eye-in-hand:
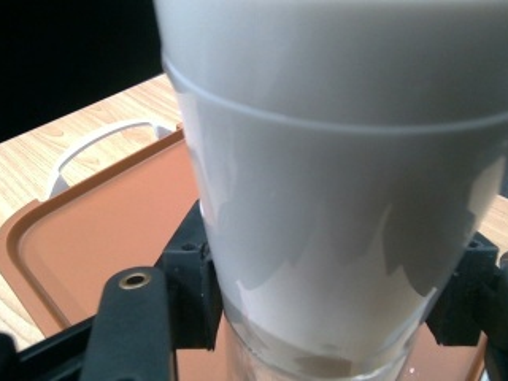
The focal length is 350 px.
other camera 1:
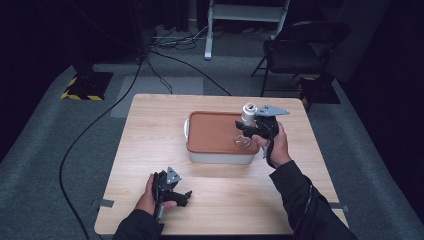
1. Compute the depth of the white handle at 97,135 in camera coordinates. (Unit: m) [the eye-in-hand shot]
0.245 m
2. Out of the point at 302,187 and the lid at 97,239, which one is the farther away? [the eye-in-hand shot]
The lid at 97,239
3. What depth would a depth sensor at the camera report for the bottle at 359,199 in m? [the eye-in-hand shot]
0.046 m
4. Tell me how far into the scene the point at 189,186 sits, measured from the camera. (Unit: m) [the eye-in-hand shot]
0.246 m
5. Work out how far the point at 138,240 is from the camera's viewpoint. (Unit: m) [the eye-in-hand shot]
0.214 m
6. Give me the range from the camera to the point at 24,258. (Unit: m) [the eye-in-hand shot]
0.208 m
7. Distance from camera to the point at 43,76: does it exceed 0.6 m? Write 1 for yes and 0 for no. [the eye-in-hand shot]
1
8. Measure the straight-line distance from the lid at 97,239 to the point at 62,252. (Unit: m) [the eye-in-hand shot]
0.020 m
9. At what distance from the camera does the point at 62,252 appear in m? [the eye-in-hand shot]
0.210 m
